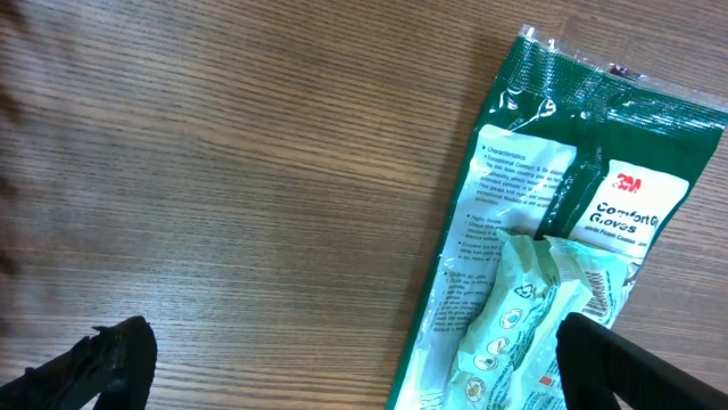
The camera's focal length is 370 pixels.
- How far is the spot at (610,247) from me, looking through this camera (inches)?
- 7.9 in
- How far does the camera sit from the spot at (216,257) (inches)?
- 7.4 in
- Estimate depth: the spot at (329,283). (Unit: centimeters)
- 20.2 cm
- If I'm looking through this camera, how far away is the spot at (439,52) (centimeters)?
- 17.0 cm
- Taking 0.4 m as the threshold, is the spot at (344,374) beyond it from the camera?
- no
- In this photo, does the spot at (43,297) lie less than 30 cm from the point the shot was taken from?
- yes
